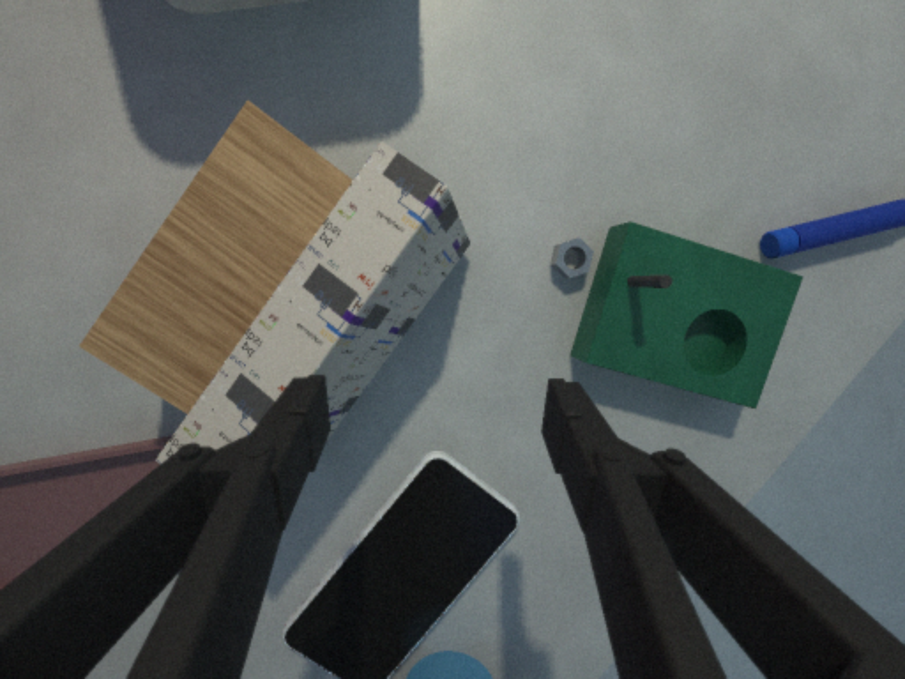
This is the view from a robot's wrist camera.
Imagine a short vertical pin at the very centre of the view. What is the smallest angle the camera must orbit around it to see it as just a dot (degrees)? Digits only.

9

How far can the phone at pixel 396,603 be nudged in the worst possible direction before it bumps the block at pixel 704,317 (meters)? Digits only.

0.090

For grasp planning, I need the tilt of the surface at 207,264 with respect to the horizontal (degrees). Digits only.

0

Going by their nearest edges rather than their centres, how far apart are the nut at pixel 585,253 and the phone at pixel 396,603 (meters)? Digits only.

0.122

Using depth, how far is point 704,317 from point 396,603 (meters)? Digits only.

0.244

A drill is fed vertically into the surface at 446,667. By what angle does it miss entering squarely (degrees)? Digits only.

90

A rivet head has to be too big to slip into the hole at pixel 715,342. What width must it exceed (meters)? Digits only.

0.037

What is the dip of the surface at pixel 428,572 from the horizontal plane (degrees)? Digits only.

0

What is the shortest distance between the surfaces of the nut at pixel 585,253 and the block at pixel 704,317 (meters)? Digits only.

0.008

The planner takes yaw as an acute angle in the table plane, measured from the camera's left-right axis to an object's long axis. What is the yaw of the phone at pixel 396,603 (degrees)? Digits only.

50

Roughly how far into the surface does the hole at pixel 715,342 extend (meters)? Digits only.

0.015

